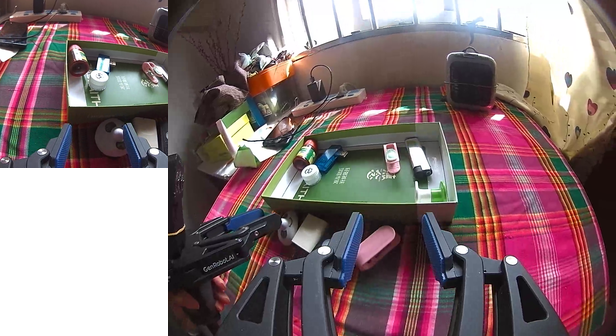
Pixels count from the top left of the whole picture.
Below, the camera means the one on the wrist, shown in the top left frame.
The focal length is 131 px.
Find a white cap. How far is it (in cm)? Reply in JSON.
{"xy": [98, 80], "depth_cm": 18.1}
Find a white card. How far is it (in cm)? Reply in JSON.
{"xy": [147, 129], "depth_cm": 14.4}
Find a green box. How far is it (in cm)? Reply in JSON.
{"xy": [131, 109], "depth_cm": 14.5}
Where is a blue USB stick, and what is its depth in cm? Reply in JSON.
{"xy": [103, 63], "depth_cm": 21.7}
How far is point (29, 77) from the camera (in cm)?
18.7
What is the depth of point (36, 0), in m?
0.32
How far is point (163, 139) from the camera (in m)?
0.14
